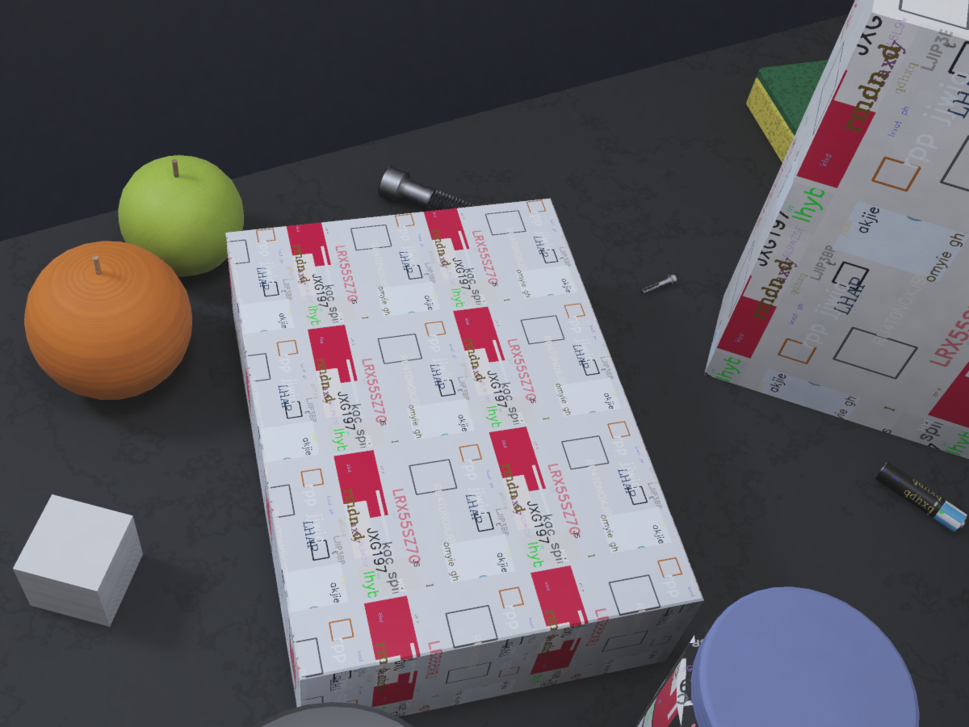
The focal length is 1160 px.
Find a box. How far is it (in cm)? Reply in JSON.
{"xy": [448, 461], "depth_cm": 47.7}
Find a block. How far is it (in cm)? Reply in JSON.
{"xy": [79, 560], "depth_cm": 46.4}
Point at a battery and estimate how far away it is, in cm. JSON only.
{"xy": [921, 497], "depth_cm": 56.0}
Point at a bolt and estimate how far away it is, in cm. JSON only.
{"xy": [414, 191], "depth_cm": 63.3}
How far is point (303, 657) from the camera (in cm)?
42.1
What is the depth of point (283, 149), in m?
1.01
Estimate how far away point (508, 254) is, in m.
0.55
